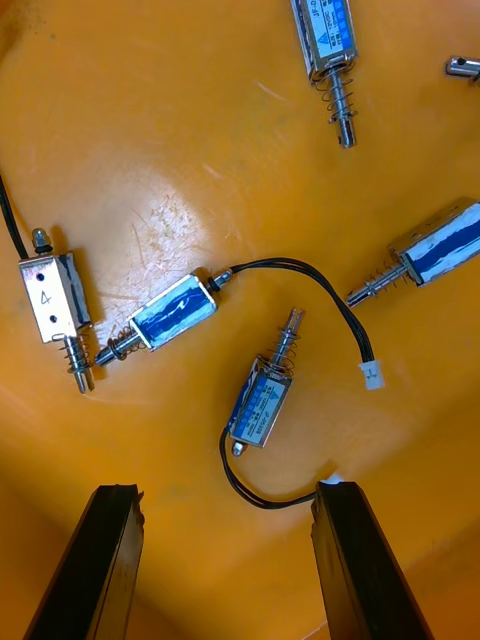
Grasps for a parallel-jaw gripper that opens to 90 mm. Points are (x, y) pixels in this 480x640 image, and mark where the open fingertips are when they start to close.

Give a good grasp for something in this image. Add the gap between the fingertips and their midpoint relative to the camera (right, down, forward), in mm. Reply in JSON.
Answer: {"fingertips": [[17, 277], [244, 303]], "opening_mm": 85, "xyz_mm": [-37, -7, 145]}

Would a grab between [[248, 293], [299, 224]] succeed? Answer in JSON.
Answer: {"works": false, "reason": "slips"}

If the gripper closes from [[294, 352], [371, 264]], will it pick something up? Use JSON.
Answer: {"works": true}

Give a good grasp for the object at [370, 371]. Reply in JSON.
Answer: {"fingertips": [[292, 318], [346, 251]]}

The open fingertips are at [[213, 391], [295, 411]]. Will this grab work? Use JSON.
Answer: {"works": true}

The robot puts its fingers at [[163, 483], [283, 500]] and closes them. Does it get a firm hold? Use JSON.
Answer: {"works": false, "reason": "slips"}

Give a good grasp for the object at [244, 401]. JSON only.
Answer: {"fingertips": [[199, 399], [302, 420]]}

